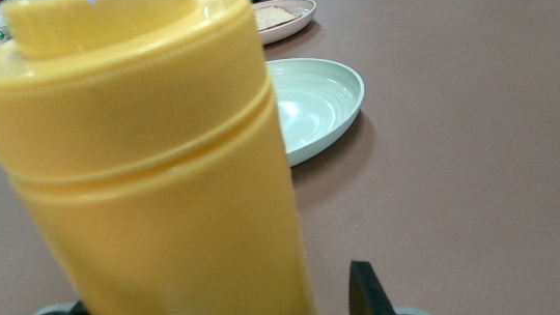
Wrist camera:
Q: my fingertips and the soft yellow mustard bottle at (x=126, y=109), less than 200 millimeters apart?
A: yes
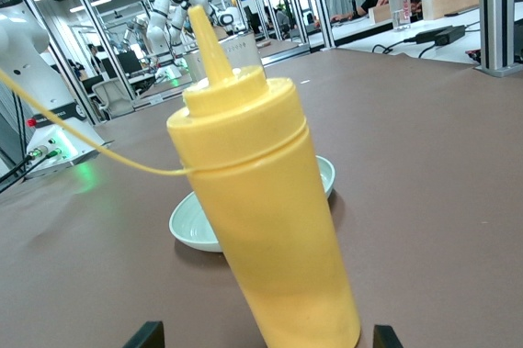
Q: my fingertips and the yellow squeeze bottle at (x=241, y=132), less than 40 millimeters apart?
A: no
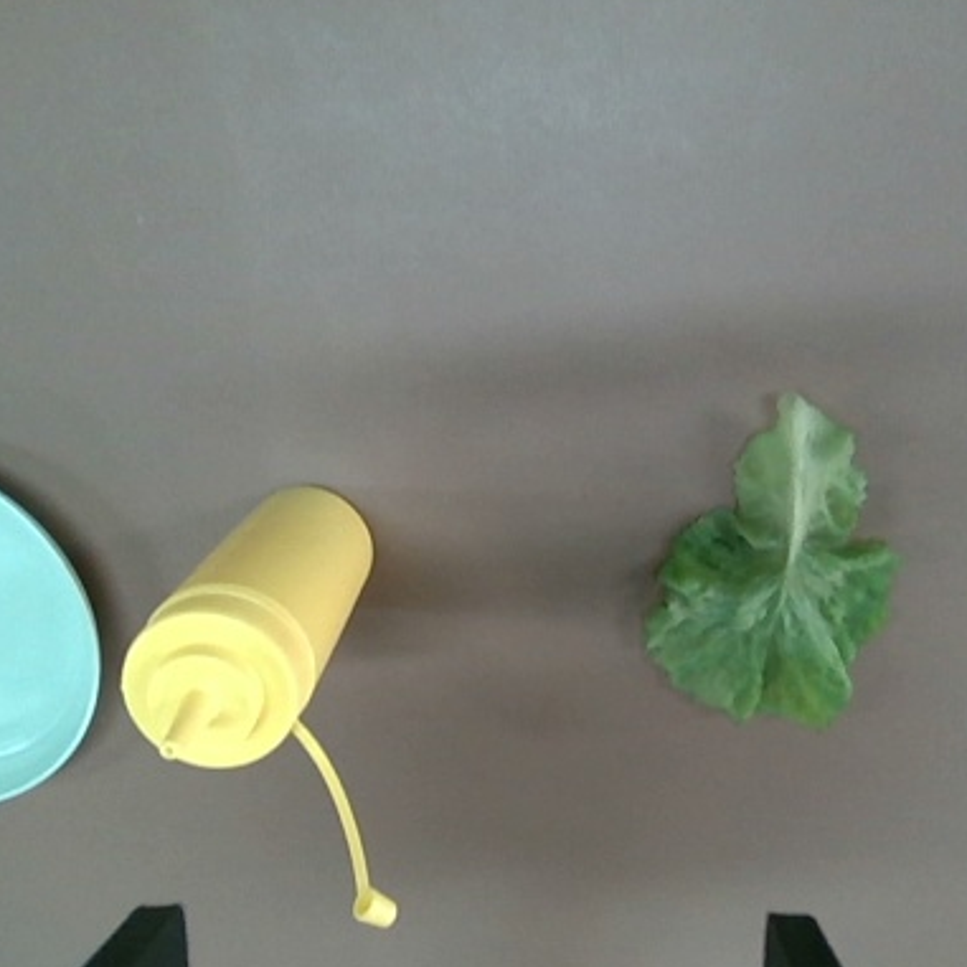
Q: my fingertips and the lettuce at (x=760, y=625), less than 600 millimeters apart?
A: yes
